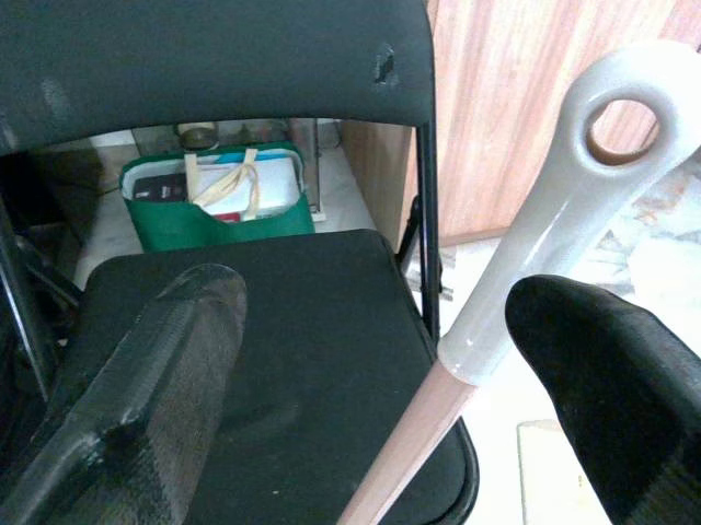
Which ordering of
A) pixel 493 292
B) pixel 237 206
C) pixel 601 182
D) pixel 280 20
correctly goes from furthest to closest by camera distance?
pixel 237 206, pixel 280 20, pixel 493 292, pixel 601 182

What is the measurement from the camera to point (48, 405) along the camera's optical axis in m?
0.436

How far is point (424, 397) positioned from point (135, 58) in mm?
390

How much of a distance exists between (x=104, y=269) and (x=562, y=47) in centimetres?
83.4

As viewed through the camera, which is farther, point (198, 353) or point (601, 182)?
point (601, 182)

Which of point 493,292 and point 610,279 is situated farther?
point 610,279

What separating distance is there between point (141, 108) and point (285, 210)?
512 mm

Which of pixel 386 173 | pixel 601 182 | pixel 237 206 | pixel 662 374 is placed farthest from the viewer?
pixel 386 173

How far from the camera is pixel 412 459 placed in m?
0.202

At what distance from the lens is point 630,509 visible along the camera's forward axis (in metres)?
0.066

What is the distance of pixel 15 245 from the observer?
434 millimetres

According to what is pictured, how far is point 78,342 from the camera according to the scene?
47.9 centimetres

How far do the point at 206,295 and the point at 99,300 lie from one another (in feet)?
1.734

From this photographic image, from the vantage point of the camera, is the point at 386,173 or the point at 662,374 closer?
the point at 662,374

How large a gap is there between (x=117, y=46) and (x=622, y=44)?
2.820 feet

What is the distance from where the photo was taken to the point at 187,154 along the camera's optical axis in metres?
0.954

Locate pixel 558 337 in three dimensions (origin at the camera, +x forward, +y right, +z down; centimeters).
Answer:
(8.7, 4.0, 1.4)

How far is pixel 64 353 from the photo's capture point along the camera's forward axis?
0.474 meters

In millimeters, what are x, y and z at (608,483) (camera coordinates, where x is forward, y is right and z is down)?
(71, 41, 36)

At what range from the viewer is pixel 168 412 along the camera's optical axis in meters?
0.062

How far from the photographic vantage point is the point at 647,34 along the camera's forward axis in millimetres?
813

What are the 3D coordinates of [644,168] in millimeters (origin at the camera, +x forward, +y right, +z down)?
(92, 61, -20)

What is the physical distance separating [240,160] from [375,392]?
0.711m
